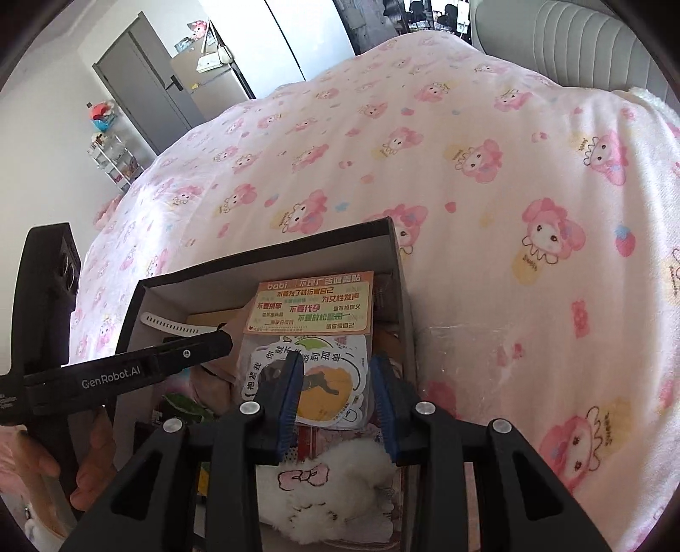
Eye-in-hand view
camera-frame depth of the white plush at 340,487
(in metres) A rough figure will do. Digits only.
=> 0.12
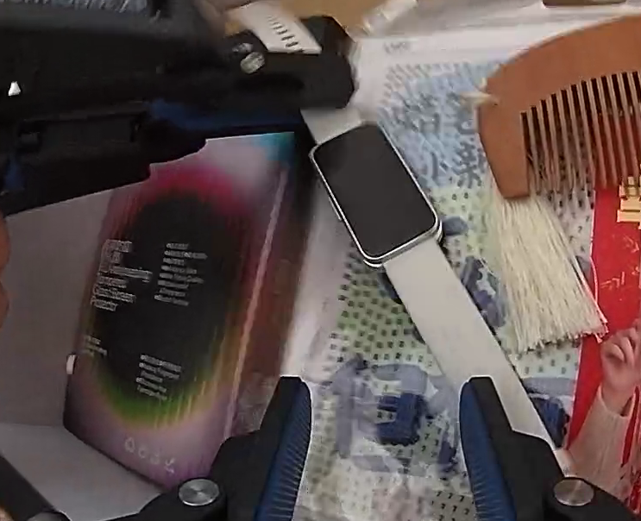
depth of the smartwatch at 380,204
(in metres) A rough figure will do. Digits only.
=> 0.15
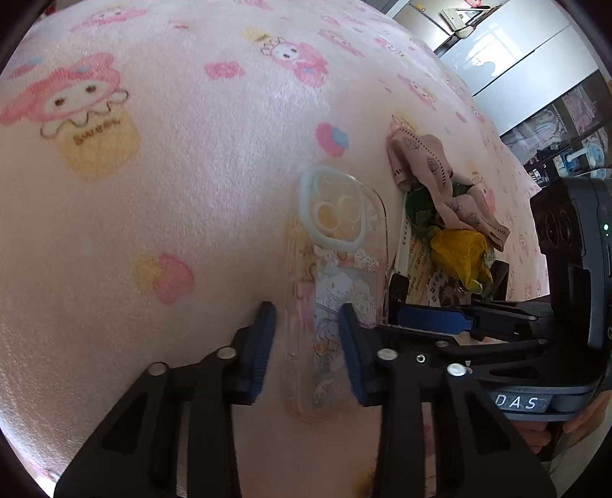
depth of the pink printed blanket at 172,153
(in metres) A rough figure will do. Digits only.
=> 0.09
